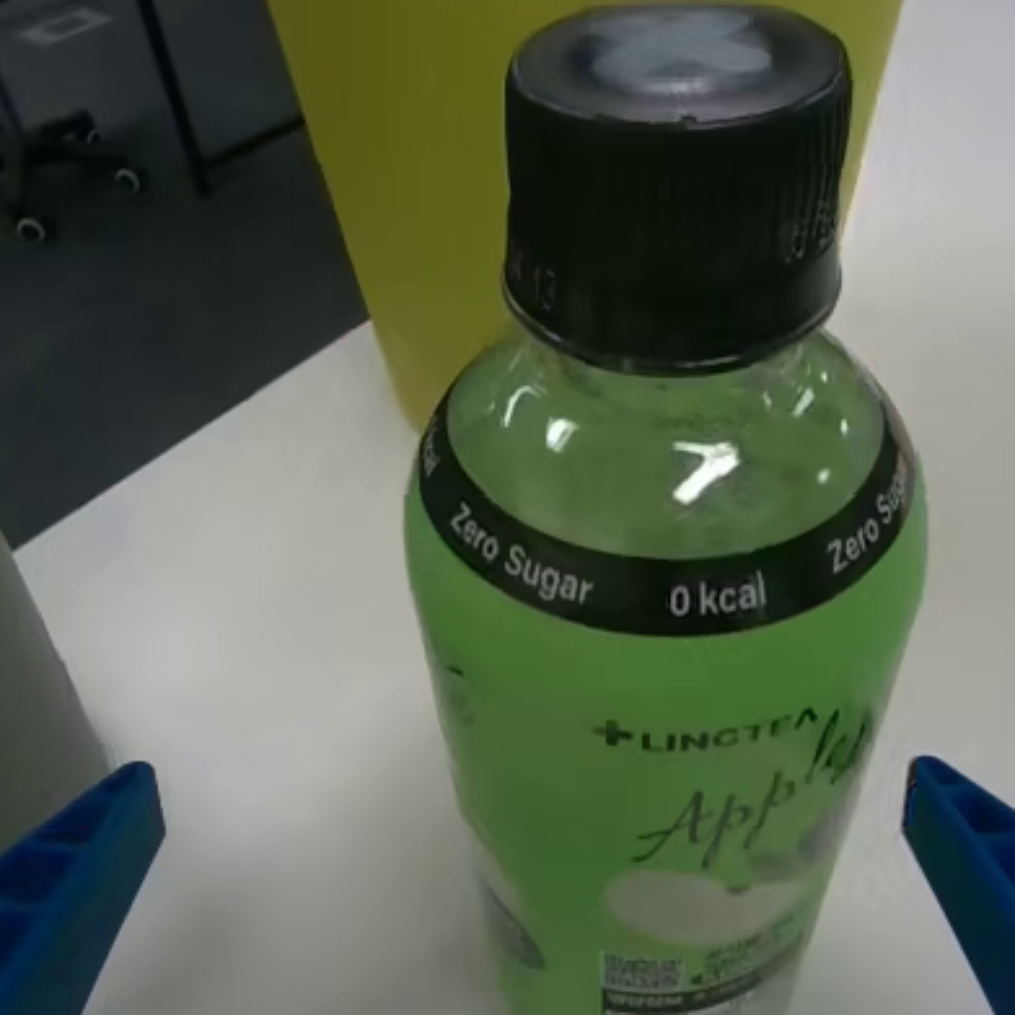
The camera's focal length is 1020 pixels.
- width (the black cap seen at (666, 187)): 1.1 in
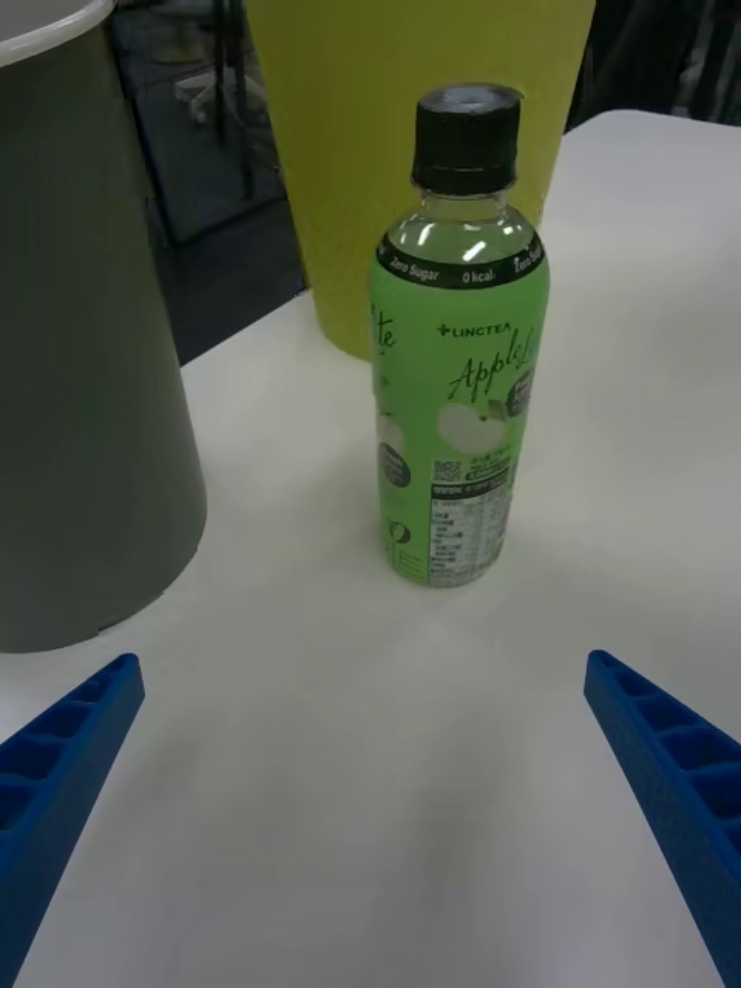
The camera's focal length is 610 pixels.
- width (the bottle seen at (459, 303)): 2.3 in
